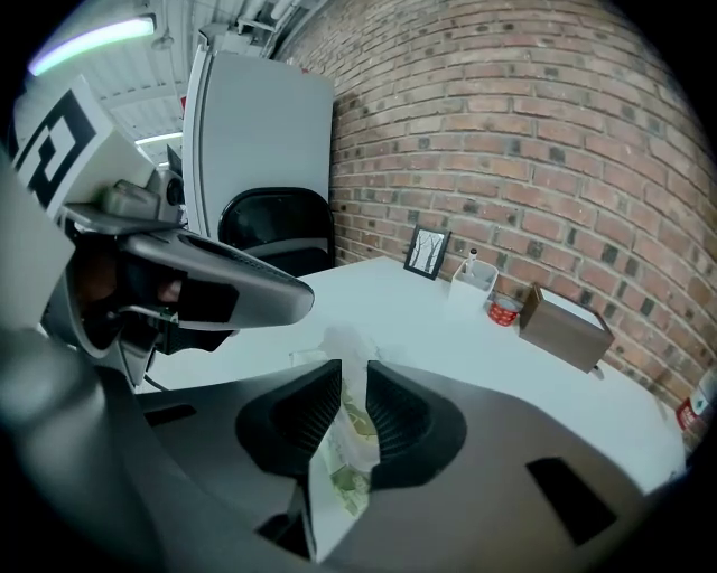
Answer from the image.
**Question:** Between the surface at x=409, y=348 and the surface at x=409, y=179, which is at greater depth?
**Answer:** surface at x=409, y=179

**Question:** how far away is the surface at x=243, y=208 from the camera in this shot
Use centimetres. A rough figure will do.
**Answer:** 46

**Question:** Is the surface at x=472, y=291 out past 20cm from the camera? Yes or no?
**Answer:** Yes

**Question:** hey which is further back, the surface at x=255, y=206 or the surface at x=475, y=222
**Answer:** surface at x=255, y=206

